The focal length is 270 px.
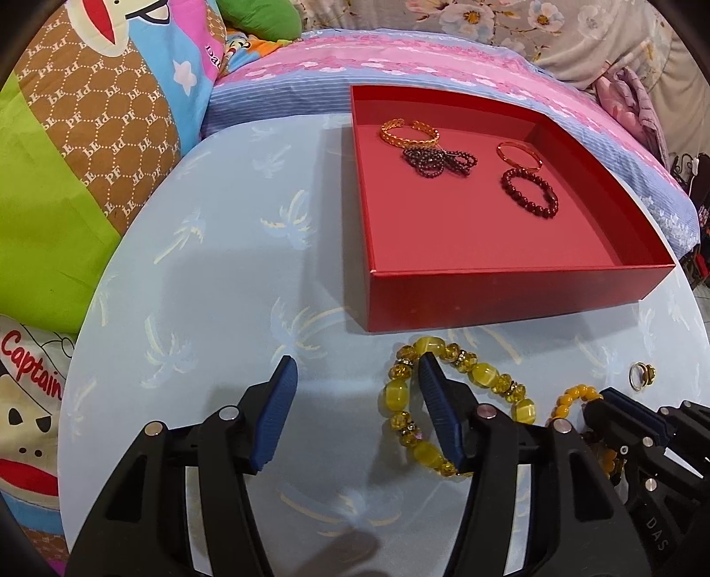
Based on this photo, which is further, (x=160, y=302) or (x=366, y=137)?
(x=366, y=137)

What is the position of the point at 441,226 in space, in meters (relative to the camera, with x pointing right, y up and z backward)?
(0.057, 0.041, -0.171)

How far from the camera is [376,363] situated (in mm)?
124

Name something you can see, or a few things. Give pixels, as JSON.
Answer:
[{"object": "yellow glass-bead bracelet", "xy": [484, 373]}]

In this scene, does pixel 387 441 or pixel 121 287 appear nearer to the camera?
pixel 387 441

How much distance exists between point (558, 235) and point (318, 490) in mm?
230

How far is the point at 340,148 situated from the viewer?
0.23 m

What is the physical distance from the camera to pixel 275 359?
0.12 m

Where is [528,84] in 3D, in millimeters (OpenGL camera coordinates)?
(400, 469, -398)

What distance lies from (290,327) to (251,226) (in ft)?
0.28

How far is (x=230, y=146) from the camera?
24.9 cm

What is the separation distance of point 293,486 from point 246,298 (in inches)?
3.95

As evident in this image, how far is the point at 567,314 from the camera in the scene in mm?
133

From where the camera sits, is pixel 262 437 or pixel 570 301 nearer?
pixel 262 437

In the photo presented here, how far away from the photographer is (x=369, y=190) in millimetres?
190

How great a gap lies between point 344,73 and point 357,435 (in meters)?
0.41

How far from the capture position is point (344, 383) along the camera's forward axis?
0.392 ft

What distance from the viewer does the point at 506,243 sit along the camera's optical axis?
0.16 m
